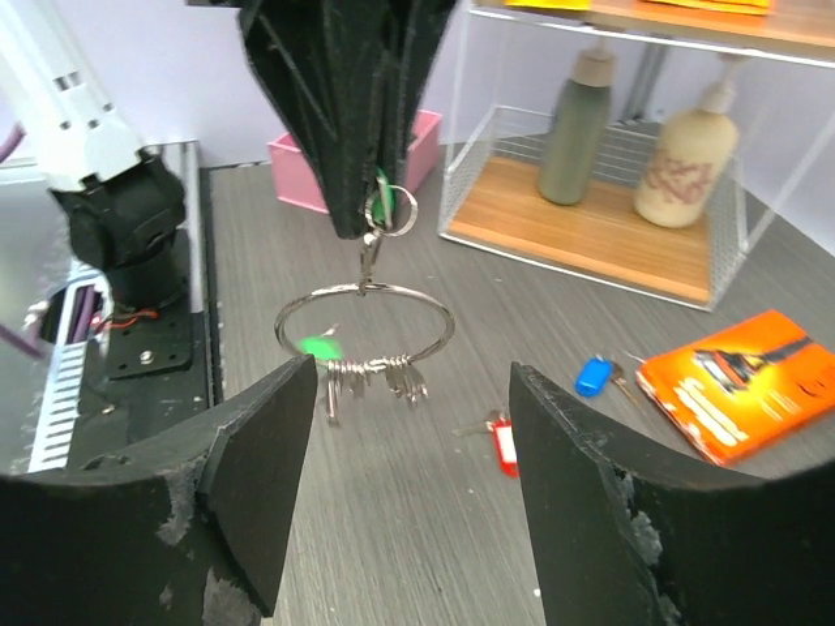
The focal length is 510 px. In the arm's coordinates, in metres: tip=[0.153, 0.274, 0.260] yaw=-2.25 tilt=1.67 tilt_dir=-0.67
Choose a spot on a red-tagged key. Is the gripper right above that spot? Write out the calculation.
Red-tagged key: at (505, 466)
Spot straight below the gripper: (395, 619)
Gap right in the image ≈ 0.080 m
Gap up in the image ≈ 0.106 m
Image right, in the arm's axes = (cos(yaw), sin(yaw)) = (cos(-2.25), sin(-2.25)) = (-0.628, -0.778)
Image up, in the arm's axes = (-sin(yaw), cos(yaw)) = (0.778, -0.628)
Move = gap right × image right + gap up × image up = 0.080 × (-0.628, -0.778) + 0.106 × (0.778, -0.628) = (0.032, -0.129) m
New position = tip + move = (0.153, 0.274) + (0.032, -0.129) = (0.185, 0.145) m
Length of the move = √(0.032² + (-0.129)²) = 0.133 m
Lined up (within 0.02 m)? 0.133 ≥ 0.02, so no
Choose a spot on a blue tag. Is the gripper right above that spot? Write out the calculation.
Blue tag: at (595, 374)
Spot straight below the gripper: (395, 619)
Gap right in the image ≈ 0.170 m
Gap up in the image ≈ 0.194 m
Image right, in the arm's axes = (cos(yaw), sin(yaw)) = (cos(-2.25), sin(-2.25)) = (-0.628, -0.778)
Image up, in the arm's axes = (-sin(yaw), cos(yaw)) = (0.778, -0.628)
Move = gap right × image right + gap up × image up = 0.170 × (-0.628, -0.778) + 0.194 × (0.778, -0.628) = (0.044, -0.254) m
New position = tip + move = (0.153, 0.274) + (0.044, -0.254) = (0.197, 0.020) m
Length of the move = √(0.044² + (-0.254)²) = 0.258 m
Lined up (within 0.02 m)? 0.258 ≥ 0.02, so no
